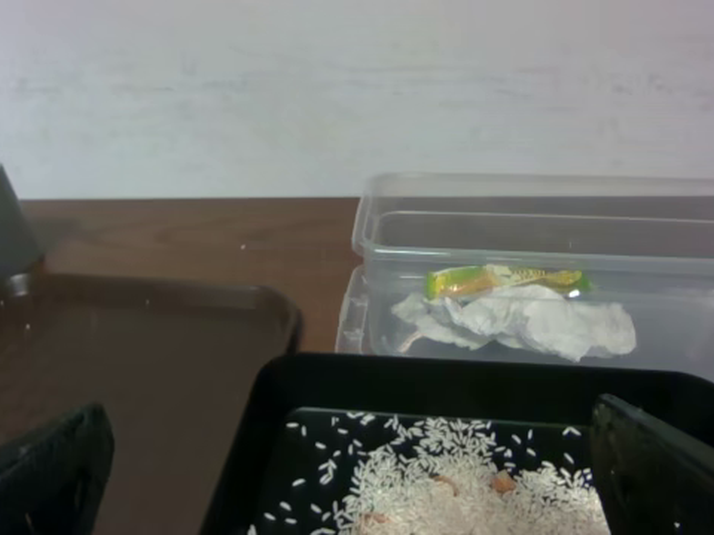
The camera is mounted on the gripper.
Compare the depth of the spot at (622, 26) and the spot at (452, 235). Which is farther?
the spot at (622, 26)

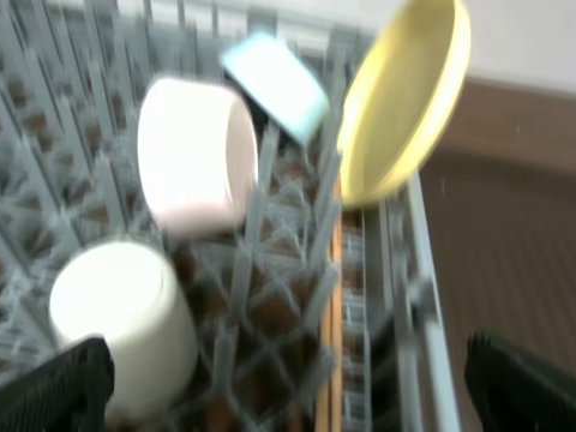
Compare the depth of the cup located at (124, 318) and the spot at (510, 331). Which is farther?
the spot at (510, 331)

